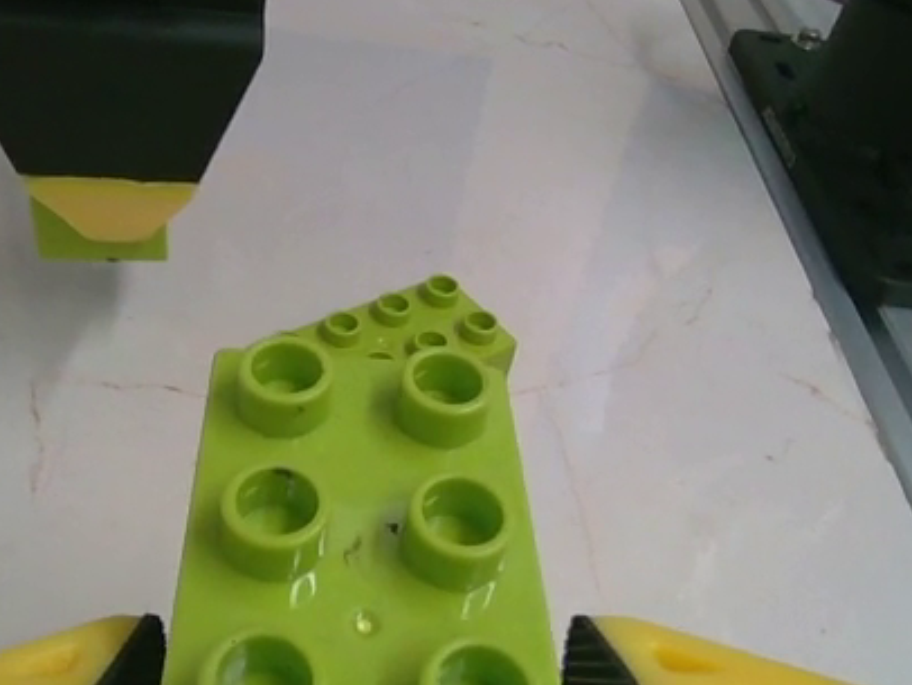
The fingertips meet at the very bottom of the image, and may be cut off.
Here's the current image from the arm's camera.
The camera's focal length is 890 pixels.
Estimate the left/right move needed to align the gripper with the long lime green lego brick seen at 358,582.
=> left by 0.1 centimeters
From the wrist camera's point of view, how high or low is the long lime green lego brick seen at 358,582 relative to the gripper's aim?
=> up by 2.2 centimeters
